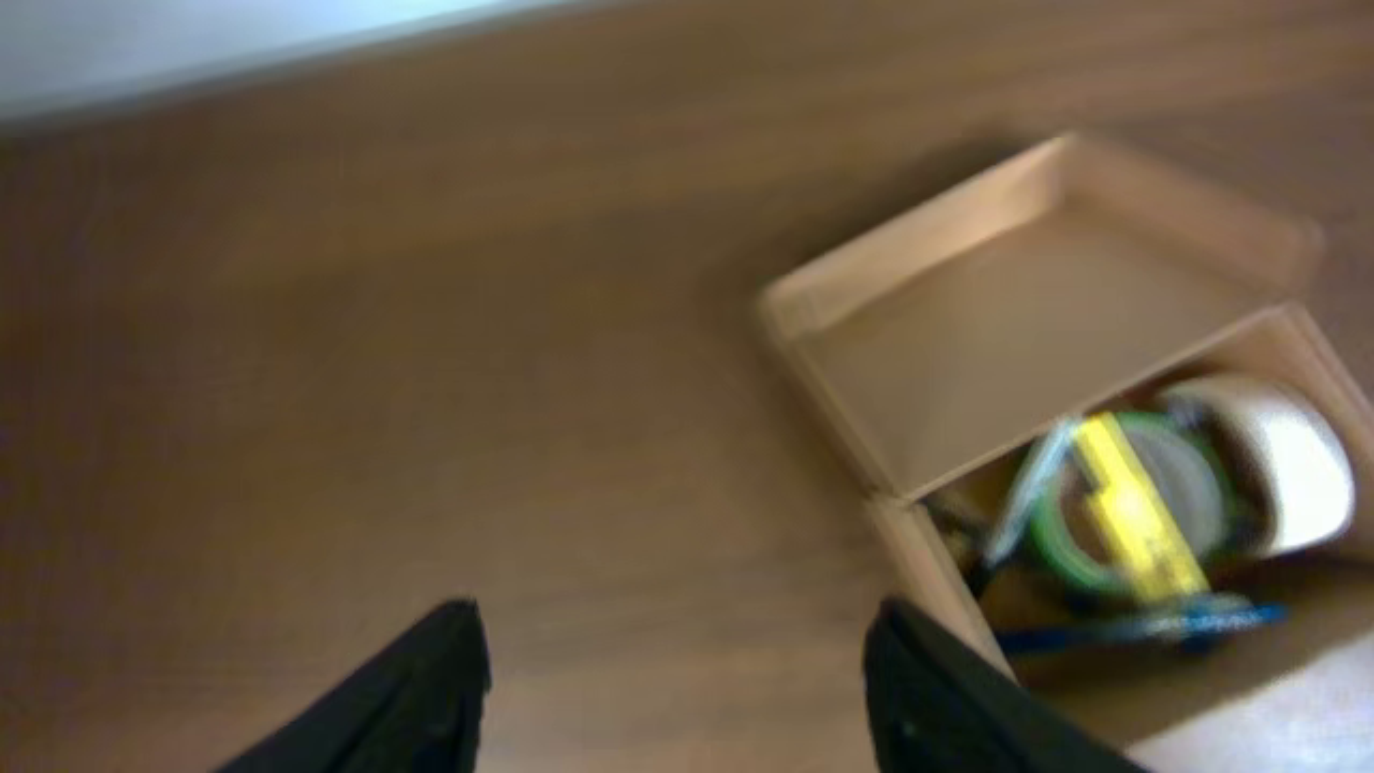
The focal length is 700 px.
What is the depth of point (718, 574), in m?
0.412
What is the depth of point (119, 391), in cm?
46.0
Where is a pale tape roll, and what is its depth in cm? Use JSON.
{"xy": [1276, 428], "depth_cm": 31.2}
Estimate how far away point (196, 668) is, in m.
0.436
